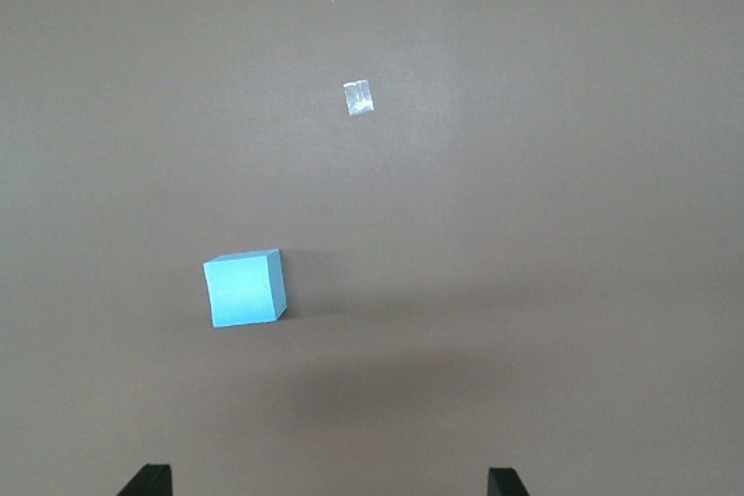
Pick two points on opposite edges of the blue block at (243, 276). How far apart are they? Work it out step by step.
Real span ≈ 6.5 cm
Endpoints: (240, 252), (250, 322)
Apparent span = √((250 - 240)² + (322 - 252)²) = 71 px
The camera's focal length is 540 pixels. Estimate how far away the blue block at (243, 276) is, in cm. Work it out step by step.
Distance = focal length × real span / apparent span = 540 × 6.5 / 71 = 49.4 cm
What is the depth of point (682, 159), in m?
0.52
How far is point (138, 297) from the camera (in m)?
0.56
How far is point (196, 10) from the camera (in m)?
0.51
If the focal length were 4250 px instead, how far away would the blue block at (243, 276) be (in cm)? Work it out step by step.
Distance = focal length × real span / apparent span = 4250 × 6.5 / 71 = 389.1 cm
